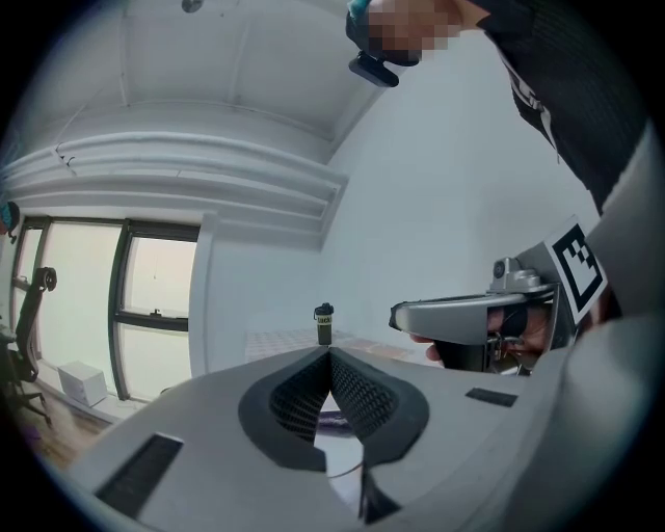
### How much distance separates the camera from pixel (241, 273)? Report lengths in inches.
45.4in

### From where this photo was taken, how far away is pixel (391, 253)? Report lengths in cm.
76.5cm

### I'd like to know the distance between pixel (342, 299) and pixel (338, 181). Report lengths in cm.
92.6cm

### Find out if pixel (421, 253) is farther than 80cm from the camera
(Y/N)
N

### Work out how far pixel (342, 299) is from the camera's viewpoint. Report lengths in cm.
110.5cm

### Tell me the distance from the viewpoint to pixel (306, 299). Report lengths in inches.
54.0in

